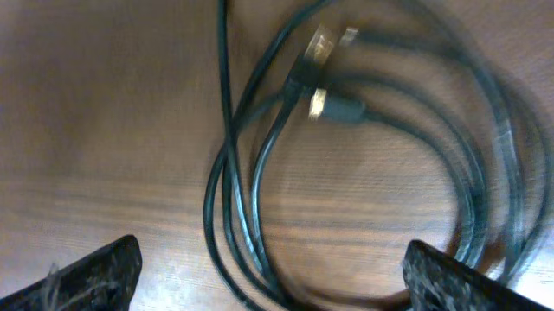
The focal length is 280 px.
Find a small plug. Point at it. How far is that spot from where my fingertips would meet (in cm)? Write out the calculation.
Where the fingertips would meet: at (273, 257), depth ≈ 9.5 cm
Small plug: at (333, 107), depth ≈ 15.4 cm
Forward = object depth - fingertip depth = 15.4 - 9.5 = 5.9 cm
Right of the fingertips ≈ 3.3 cm
Down from the fingertips ≈ -6.1 cm
Straight-line distance = √(forward² + right² + down²) = √(5.9² + 3.3² + (-6.1)²) = 9.1 cm
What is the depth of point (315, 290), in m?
0.167
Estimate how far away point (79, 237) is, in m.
0.233
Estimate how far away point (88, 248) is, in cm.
23.0
